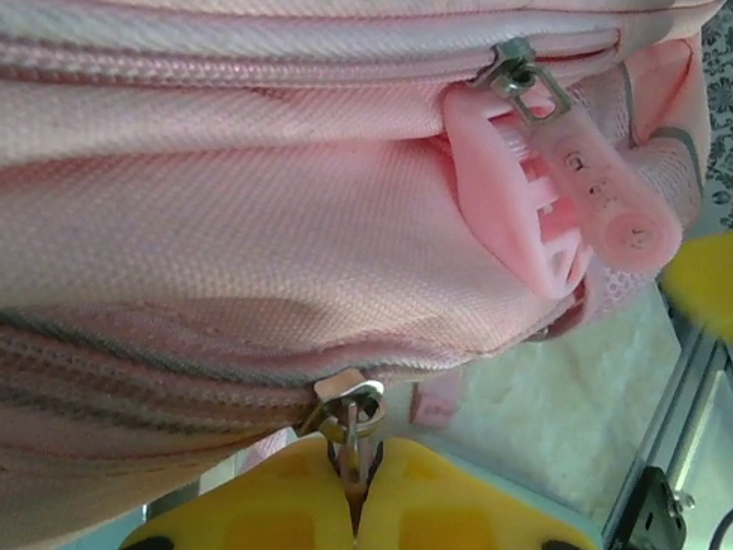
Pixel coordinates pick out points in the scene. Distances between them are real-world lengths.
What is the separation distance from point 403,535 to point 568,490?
356mm

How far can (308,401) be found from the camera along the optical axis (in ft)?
0.280

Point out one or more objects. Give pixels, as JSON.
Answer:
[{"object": "bag", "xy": [182, 211]}]

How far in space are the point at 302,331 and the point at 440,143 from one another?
0.130 ft

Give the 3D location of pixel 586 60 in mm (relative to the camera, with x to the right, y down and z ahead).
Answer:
(44, -43, 117)

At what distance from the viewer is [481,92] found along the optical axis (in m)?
0.094

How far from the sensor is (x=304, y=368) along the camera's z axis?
0.276 ft

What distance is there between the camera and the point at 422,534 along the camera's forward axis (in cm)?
7.1

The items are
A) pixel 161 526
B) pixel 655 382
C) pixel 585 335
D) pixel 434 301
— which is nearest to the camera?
pixel 161 526

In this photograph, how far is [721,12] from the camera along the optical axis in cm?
46.6

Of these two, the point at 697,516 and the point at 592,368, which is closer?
the point at 592,368

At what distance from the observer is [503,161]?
0.091 metres

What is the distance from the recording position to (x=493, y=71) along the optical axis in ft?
0.307

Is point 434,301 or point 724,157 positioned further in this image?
point 724,157

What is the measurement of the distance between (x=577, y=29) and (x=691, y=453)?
1.691 ft

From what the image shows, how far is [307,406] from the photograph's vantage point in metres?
0.086

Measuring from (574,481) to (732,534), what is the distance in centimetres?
28.4

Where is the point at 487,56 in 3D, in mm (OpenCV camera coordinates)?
(19, -35, 93)
